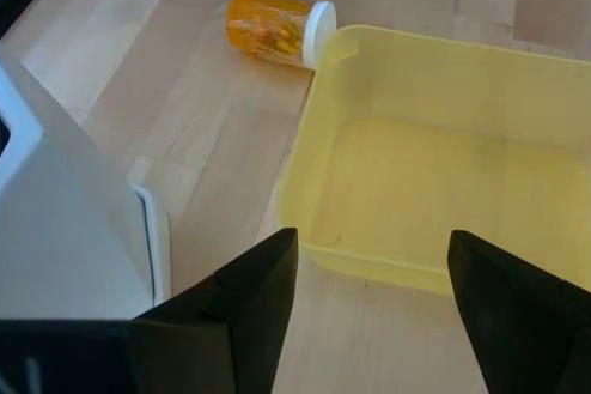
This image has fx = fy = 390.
Gripper pointing at the white cap located at (321,22) with under 0.03 m of offset from its axis? (yes/no)
Answer: No
Gripper pointing at the yellow plastic bin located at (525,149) with under 0.05 m of offset from its axis? (yes/no)
Answer: No
What is the depth gap between the gripper fingertips and the white cap located at (321,22), along the approach direction only in m? Leave out the unit.
Answer: 0.175
Measured only along the gripper's pointing direction, how far away from the fingertips is the yellow plastic bin in m? Leave out the unit.
Answer: 0.153
